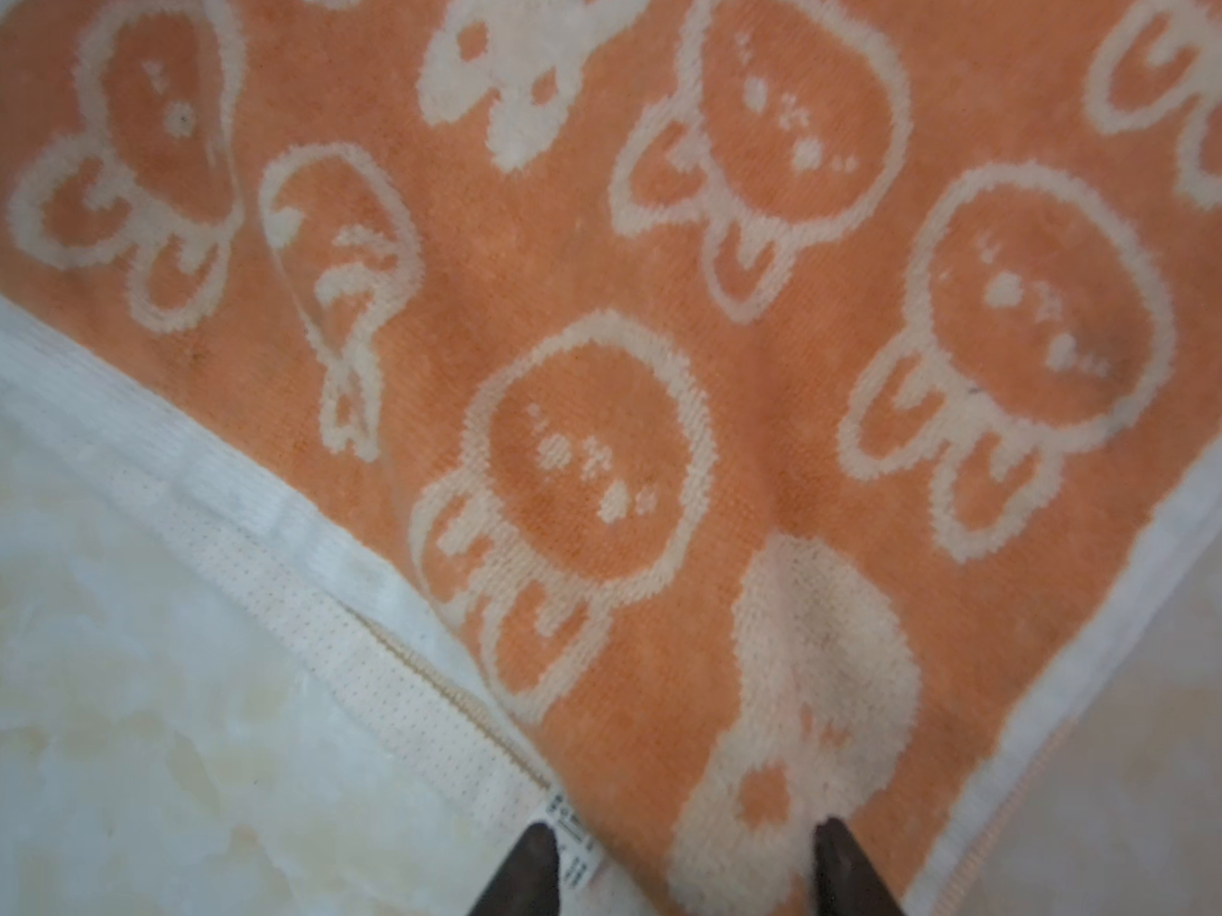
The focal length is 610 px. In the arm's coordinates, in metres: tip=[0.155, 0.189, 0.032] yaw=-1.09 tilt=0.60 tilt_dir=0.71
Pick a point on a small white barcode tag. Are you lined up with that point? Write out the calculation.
Small white barcode tag: pixel (578, 850)
Spot straight below the gripper: (677, 840)
Gap right in the image ≈ -0.023 m
Gap up in the image ≈ -0.009 m
Image right, in the arm's axes = (cos(yaw), sin(yaw)) = (cos(-1.09), sin(-1.09)) = (0.462, -0.887)
Image up, in the arm's axes = (-sin(yaw), cos(yaw)) = (0.887, 0.462)
Move = gap right × image right + gap up × image up = -0.023 × (0.462, -0.887) + (-0.009) × (0.887, 0.462) = (-0.019, 0.016) m
New position = tip + move = (0.155, 0.189) + (-0.019, 0.016) = (0.136, 0.205) m
Distance to move = √((-0.019)² + 0.016²) = 0.025 m
Lined up (within 0.02 m)? 0.025 ≥ 0.02, so no
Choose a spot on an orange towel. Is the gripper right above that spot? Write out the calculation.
Orange towel: pixel (746, 309)
Spot straight below the gripper: (677, 840)
Gap right in the image ≈ 0.013 m
Gap up in the image ≈ 0.087 m
Image right, in the arm's axes = (cos(yaw), sin(yaw)) = (cos(-1.09), sin(-1.09)) = (0.462, -0.887)
Image up, in the arm's axes = (-sin(yaw), cos(yaw)) = (0.887, 0.462)
Move = gap right × image right + gap up × image up = 0.013 × (0.462, -0.887) + 0.087 × (0.887, 0.462) = (0.083, 0.029) m
New position = tip + move = (0.155, 0.189) + (0.083, 0.029) = (0.238, 0.218) m
Distance to move = √(0.083² + 0.029²) = 0.088 m
Lined up (within 0.02 m)? 0.088 ≥ 0.02, so no
